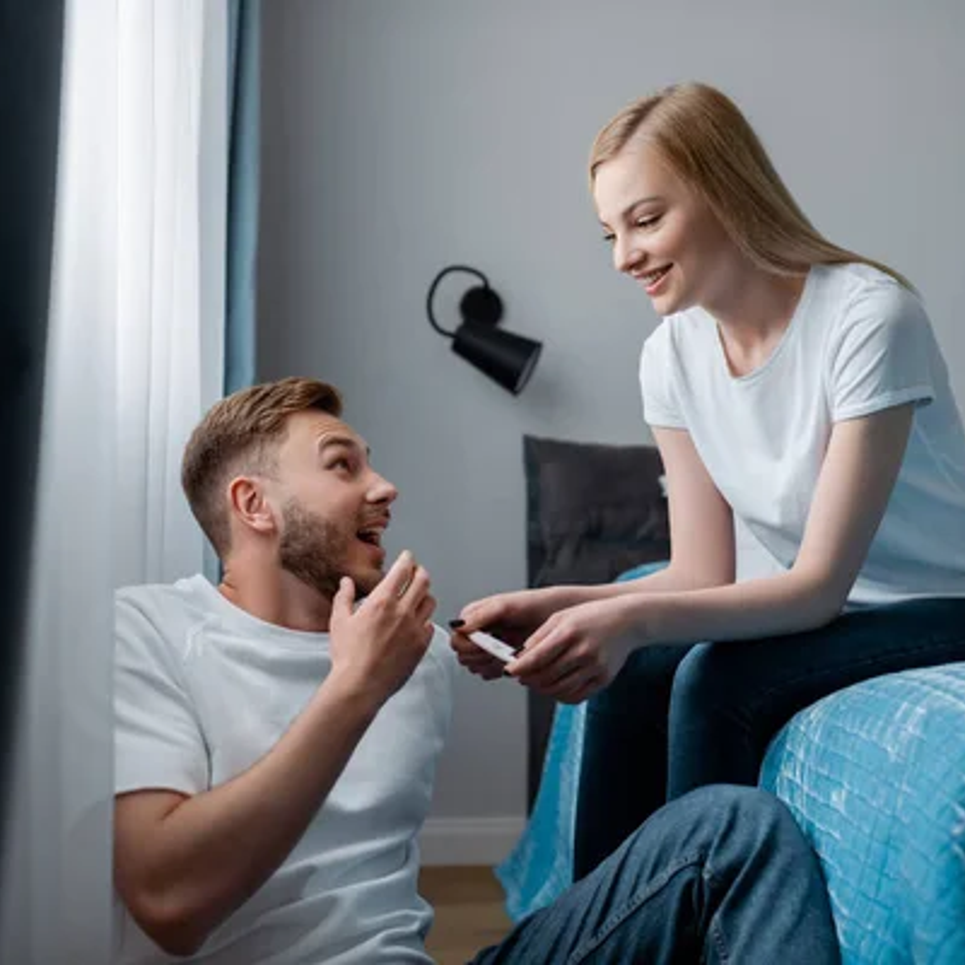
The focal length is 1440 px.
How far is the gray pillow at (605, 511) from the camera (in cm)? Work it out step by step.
Edge pixels: (596, 442), (596, 584)
True size ≈ 28.8 cm
Apparent size = 584 - 442 = 142 px
Depth = focal length · true size / apparent size = 1440 · 28.8 / 142 = 292.1 cm
